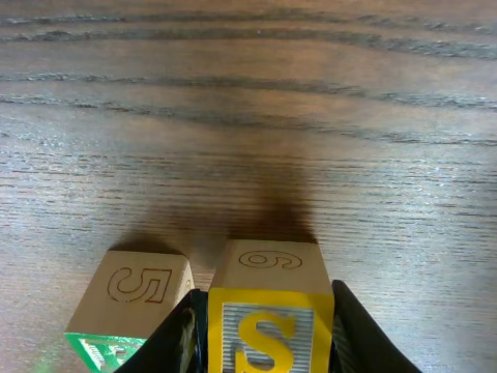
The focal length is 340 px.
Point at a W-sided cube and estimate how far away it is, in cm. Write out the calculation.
Location: (270, 289)
Opposite edges: (209, 306), (332, 306)
Size in pixels = 332 - 209 = 123 px
Real size: about 2.9 cm
Distance = focal length * real size / size in pixels = 340 * 2.9 / 123 = 8.0 cm
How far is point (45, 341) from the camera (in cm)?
16.9
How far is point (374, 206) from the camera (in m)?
0.096
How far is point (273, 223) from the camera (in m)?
0.103
